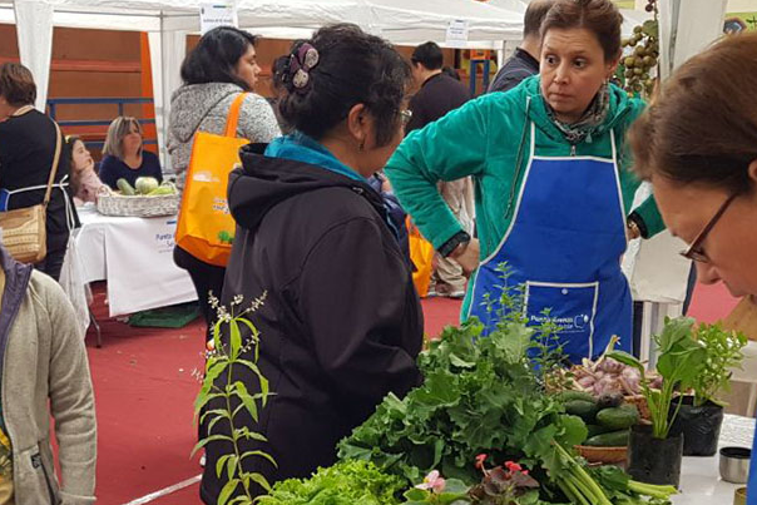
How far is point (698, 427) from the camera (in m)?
2.57
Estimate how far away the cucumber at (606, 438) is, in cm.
248.0
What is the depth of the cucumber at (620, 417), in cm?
244.7
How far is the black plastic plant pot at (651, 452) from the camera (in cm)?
236.9
